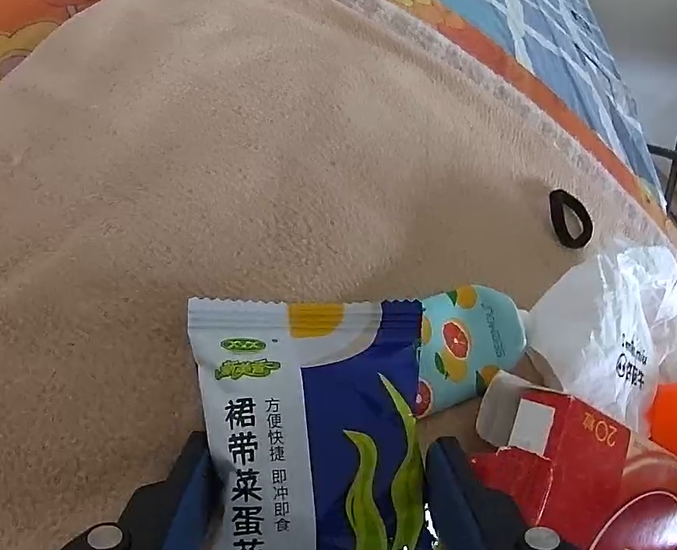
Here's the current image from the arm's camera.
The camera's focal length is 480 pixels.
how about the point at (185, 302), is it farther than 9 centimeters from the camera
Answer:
Yes.
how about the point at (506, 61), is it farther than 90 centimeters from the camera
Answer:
No.
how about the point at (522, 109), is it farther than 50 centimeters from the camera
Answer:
No.
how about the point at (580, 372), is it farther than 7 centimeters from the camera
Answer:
Yes.
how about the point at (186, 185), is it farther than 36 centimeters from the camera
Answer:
No.
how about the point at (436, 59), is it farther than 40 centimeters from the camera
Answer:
No.
